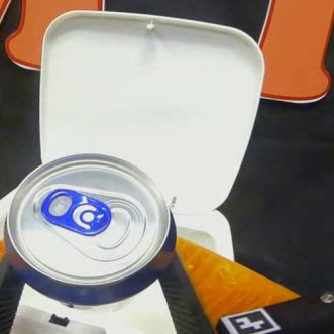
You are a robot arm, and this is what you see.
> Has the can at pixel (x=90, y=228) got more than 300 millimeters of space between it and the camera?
no
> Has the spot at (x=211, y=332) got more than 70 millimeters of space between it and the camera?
yes
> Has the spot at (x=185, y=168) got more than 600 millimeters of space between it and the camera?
no
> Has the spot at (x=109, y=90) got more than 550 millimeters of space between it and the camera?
no
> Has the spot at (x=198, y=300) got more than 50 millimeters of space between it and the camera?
yes
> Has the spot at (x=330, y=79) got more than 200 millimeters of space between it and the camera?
yes
